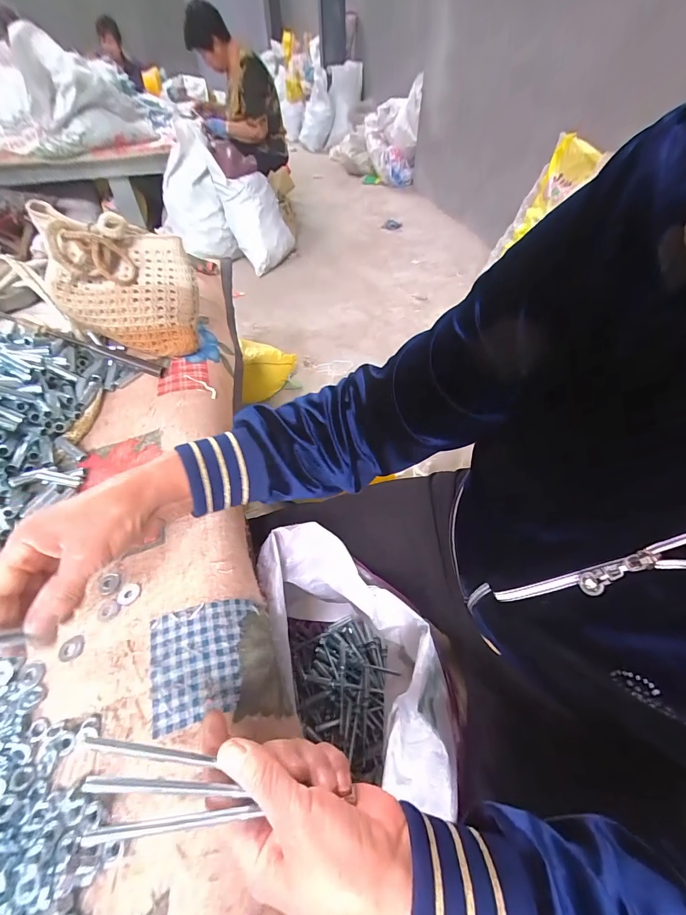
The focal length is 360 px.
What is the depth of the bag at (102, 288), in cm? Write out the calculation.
Endpoints: (27, 213), (197, 280)
Actual size ≈ 26.6 cm
Size in pixels = sqrt((197 - 27)^2 + (280 - 213)^2) = 183 px
Distance = focal length * actual size / size in pixels = 360 * 26.6 / 183 = 52.3 cm
